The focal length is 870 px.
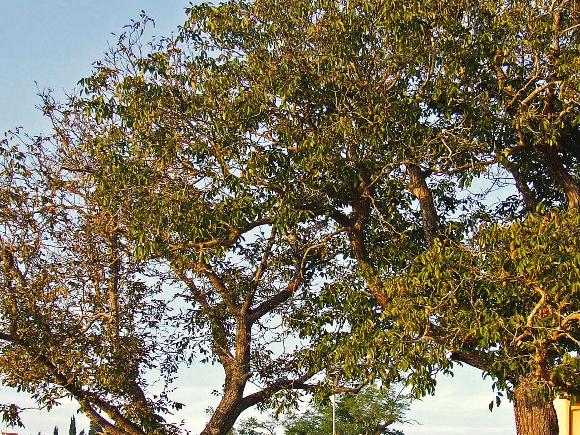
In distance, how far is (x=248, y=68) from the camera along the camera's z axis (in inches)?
665

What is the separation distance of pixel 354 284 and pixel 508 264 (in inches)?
198

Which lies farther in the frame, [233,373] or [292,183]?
[233,373]

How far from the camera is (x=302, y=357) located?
19.7 metres

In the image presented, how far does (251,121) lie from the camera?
55.2 feet

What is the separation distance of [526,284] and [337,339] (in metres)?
5.15

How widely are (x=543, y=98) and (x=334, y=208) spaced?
4.65 metres

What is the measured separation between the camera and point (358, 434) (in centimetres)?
4527

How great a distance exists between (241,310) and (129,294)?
264cm

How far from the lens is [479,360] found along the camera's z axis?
52.2ft

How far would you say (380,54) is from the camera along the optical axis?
1685 cm

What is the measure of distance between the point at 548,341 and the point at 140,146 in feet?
29.6

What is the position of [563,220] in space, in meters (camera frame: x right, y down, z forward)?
(4.43, 0.05, 13.83)

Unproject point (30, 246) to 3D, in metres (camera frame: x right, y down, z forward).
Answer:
(-5.58, 0.64, 18.90)

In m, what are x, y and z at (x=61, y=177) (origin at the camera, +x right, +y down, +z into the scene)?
(-5.15, -0.90, 19.81)

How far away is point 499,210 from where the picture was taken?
19755 mm

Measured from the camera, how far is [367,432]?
4674cm

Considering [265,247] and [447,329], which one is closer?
[447,329]

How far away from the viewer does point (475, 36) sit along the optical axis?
16.6 metres

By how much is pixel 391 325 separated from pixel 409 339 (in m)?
1.93

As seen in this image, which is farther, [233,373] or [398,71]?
[233,373]
